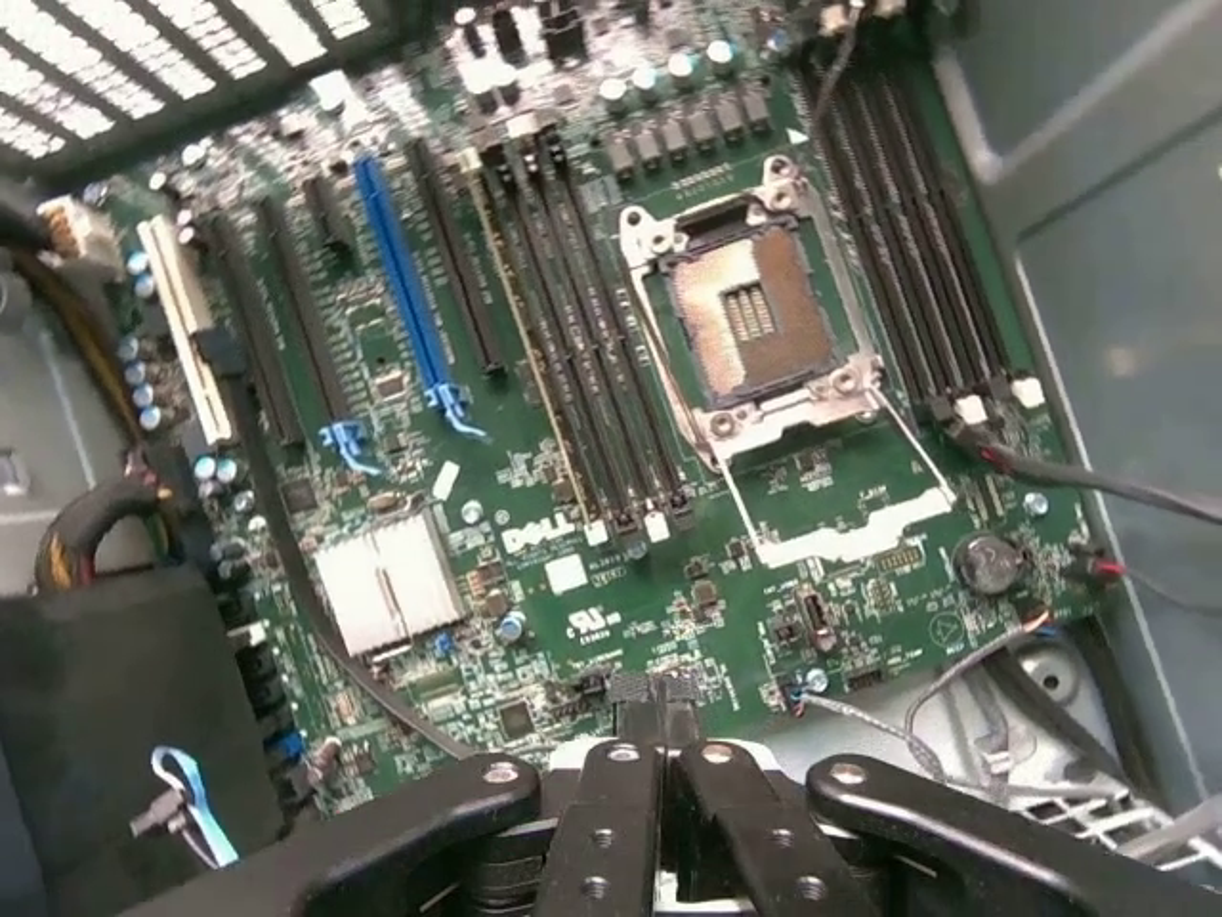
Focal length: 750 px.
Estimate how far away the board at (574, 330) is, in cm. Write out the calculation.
True size ≈ 27.8 cm
Endpoints: (410, 54), (792, 696)
Size in the image = √((792 - 410)² + (696 - 54)²) = 747 px
Distance from the camera = focal length · true size / size in the image = 750 · 27.8 / 747 = 27.9 cm
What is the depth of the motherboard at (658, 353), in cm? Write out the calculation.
True size ≈ 31.1 cm
Endpoints: (211, 515), (988, 235)
Size in the image = √((988 - 211)² + (515 - 235)²) = 826 px
Distance from the camera = focal length · true size / size in the image = 750 · 31.1 / 826 = 28.2 cm
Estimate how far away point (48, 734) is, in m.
0.18
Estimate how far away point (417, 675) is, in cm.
28.5
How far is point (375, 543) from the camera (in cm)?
27.8
